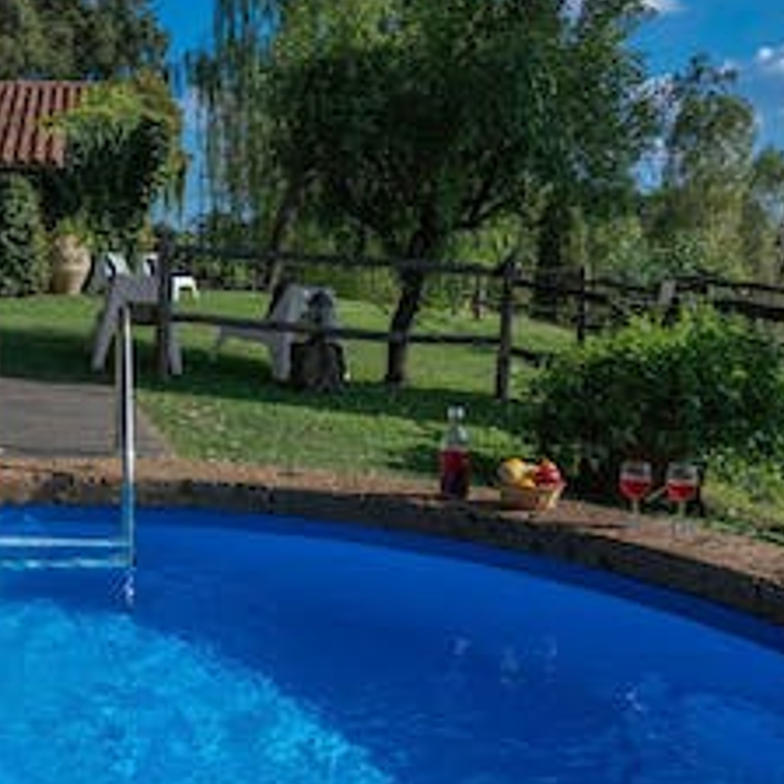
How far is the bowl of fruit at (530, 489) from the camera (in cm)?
552.3
